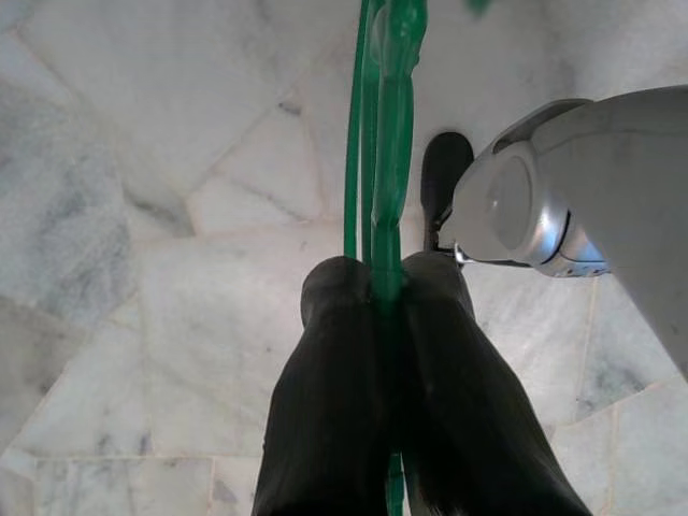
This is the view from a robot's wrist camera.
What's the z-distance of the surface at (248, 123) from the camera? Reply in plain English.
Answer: Close to 0.590 m.
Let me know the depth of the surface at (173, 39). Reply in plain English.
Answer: That's 0.568 m.
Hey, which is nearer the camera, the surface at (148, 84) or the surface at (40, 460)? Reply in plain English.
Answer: That would be the surface at (148, 84).
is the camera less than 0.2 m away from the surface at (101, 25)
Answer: No.
